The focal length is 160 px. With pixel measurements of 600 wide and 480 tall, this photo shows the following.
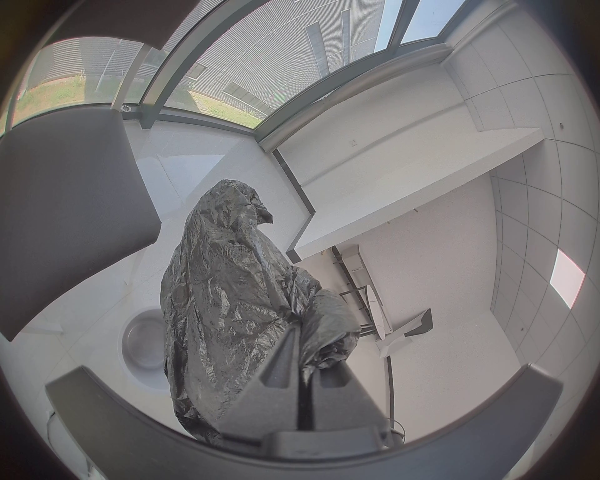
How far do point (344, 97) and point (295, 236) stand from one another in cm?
176.9

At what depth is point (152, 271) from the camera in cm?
49.9

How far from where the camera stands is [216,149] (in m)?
1.121

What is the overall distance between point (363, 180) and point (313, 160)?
74.9 cm

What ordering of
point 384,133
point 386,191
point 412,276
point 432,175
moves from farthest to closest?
point 412,276, point 384,133, point 386,191, point 432,175

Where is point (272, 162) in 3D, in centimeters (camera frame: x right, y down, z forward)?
(-37.2, -105.0, 201.5)

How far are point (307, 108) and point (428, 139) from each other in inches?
63.84

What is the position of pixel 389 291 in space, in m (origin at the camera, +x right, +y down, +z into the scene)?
(1.618, 0.910, 2.625)

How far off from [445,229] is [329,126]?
2.321 meters

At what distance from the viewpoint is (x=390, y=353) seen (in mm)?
2863

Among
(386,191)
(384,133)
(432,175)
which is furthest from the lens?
(384,133)

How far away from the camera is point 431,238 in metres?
2.083

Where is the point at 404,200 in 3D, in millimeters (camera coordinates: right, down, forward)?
(744, -284, 1002)

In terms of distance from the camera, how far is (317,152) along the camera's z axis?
6.823ft

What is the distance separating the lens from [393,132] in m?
1.699

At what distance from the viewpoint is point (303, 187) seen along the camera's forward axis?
2.347 metres

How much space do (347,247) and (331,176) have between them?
1145 millimetres

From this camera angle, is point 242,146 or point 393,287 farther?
point 393,287

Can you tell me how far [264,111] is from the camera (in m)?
1.542

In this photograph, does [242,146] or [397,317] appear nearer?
[242,146]

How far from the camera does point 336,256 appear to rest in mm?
2639

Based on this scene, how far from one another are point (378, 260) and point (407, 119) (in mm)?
2117

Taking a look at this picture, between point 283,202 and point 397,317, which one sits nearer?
point 283,202
